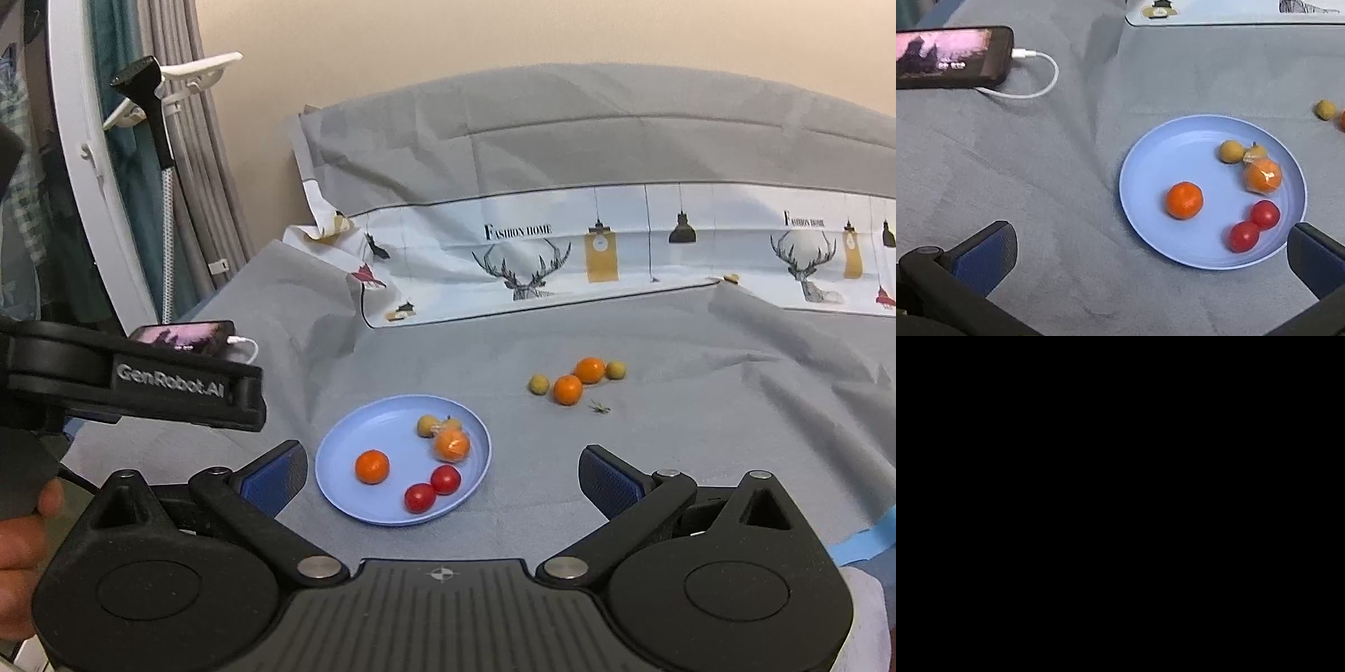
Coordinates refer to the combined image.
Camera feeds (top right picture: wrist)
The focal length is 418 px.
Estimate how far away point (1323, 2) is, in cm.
70.0
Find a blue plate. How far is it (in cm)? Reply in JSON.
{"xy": [1155, 158], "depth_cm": 46.5}
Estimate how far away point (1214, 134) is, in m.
0.49
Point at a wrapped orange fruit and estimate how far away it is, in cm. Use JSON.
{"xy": [1262, 175], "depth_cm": 42.5}
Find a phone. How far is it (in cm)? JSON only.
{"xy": [933, 56], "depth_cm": 34.5}
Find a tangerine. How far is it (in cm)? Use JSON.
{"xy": [1185, 198], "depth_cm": 40.8}
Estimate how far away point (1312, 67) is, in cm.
58.4
